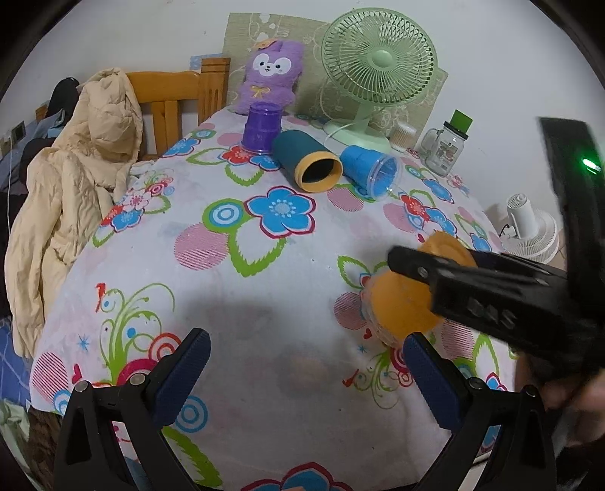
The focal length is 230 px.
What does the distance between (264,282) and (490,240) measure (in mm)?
466

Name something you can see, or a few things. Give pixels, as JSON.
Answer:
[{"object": "white fan", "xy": [529, 230]}]

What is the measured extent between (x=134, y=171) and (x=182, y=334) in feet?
1.936

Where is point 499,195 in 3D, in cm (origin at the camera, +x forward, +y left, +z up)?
(65.7, -78.0, 27.5)

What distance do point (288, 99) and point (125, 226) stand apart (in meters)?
0.448

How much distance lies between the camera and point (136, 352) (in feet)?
0.448

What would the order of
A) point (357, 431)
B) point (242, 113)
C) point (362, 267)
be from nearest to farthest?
point (357, 431) < point (362, 267) < point (242, 113)

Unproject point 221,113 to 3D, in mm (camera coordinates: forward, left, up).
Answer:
(456, 204, 367)

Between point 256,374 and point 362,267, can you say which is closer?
point 256,374

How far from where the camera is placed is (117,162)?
1.507 ft

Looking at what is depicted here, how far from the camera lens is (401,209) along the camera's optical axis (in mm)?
335

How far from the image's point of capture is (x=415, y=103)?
0.479 metres

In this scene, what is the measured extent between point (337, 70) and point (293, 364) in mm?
463

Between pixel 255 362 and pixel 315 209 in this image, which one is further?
pixel 315 209

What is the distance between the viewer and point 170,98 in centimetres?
44.4

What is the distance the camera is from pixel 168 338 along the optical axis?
0.152m

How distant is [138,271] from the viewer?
0.582 feet

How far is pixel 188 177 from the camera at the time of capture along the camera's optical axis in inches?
10.80
